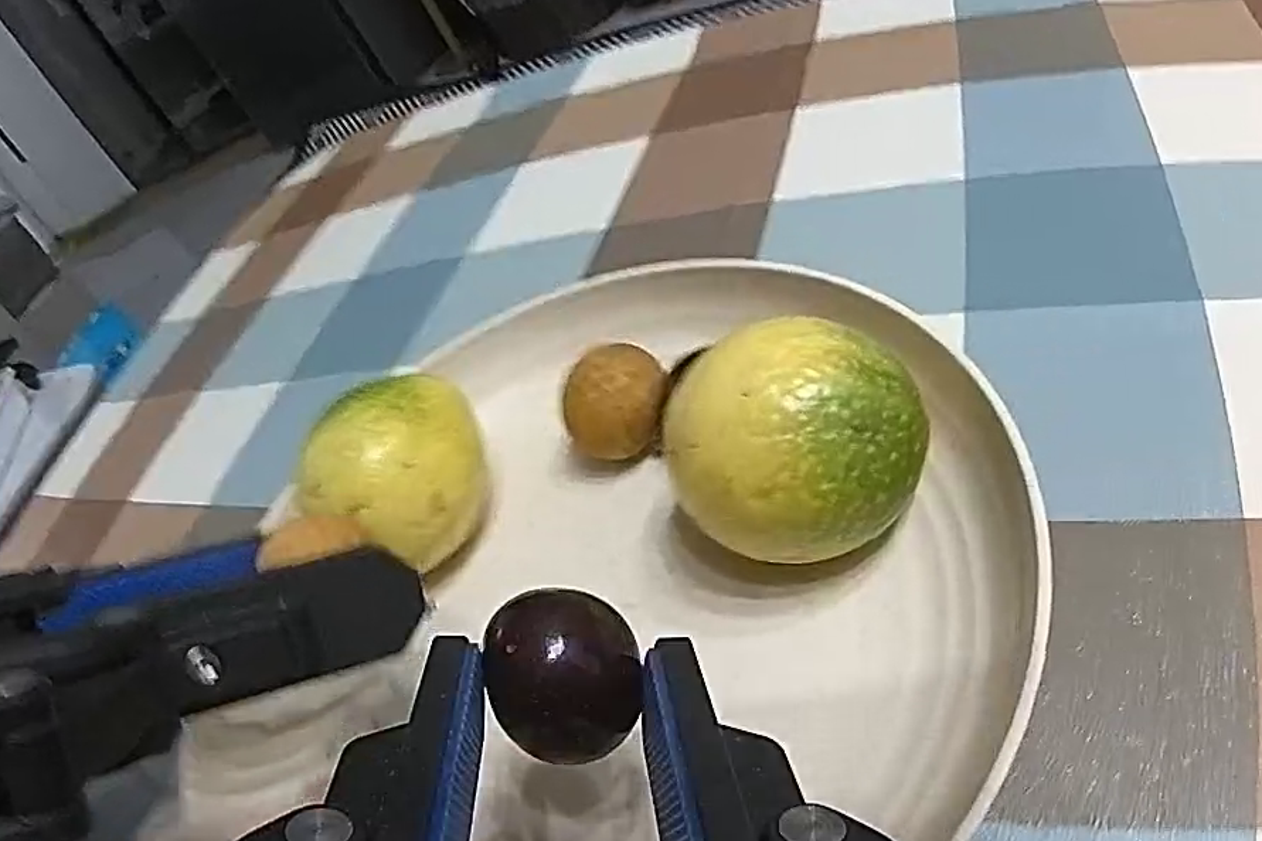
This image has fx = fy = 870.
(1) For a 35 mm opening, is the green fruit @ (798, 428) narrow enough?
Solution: No
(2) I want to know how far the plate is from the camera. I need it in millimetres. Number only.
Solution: 154
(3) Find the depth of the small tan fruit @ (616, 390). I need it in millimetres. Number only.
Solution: 210
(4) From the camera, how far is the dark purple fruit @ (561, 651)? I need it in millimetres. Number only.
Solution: 117
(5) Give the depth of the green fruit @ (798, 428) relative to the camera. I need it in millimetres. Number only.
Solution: 150
